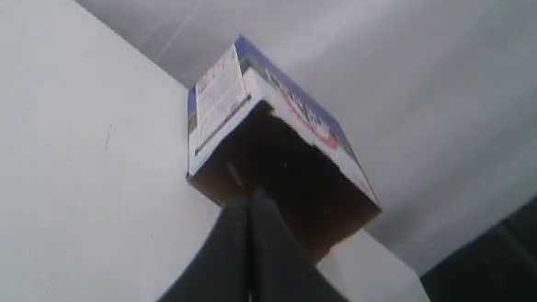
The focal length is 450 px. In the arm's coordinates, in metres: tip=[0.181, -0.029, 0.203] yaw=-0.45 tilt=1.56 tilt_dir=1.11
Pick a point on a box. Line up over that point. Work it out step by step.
Box: pixel (271, 149)
Going straight down, the gripper lands: below the image
Error right in the image ≈ 0.147 m
Error up in the image ≈ 0.388 m
Image right, in the arm's axes = (cos(yaw), sin(yaw)) = (cos(-0.45), sin(-0.45)) = (0.900, -0.435)
Image up, in the arm's axes = (-sin(yaw), cos(yaw)) = (0.435, 0.900)
Move = error right · image right + error up · image up = 0.147 · (0.900, -0.435) + 0.388 · (0.435, 0.900) = (0.301, 0.285) m
New position = tip + move = (0.181, -0.029) + (0.301, 0.285) = (0.482, 0.256) m
Distance to move = √(0.301² + 0.285²) = 0.415 m
Lined up before the move (within 0.02 m)? 0.415 ≥ 0.02, so no
